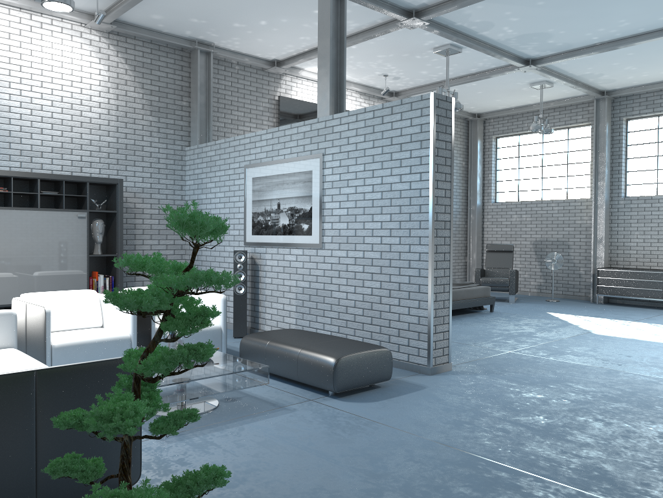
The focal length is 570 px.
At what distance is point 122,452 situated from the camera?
1784mm

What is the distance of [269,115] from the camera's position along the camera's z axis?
9.38 metres

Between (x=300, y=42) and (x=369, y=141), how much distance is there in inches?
131

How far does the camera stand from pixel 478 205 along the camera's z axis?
12.9m

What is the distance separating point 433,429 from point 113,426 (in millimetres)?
2524

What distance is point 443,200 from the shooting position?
5.18m

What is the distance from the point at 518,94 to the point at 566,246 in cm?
320

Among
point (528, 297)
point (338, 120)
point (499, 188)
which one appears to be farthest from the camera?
point (499, 188)

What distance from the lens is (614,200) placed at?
36.0ft

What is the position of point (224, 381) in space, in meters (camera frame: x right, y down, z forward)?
(-0.77, 0.95, 4.12)

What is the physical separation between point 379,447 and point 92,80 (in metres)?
6.28

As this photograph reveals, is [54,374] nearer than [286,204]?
Yes

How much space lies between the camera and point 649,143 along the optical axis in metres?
10.7

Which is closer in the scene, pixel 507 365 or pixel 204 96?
pixel 507 365

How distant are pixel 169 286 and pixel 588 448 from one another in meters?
2.72

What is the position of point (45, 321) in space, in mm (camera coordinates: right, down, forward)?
(-2220, 561, 4459)

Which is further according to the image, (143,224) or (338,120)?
(143,224)

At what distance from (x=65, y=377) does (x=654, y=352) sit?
5.99m

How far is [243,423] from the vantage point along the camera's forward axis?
3.76 m

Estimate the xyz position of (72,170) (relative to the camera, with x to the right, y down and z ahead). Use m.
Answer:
(-3.31, -0.99, 7.32)

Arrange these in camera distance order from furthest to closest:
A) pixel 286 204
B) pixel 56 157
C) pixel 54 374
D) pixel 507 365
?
pixel 56 157, pixel 286 204, pixel 507 365, pixel 54 374

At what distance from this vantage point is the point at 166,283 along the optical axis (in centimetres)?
194

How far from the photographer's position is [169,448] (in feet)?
10.9
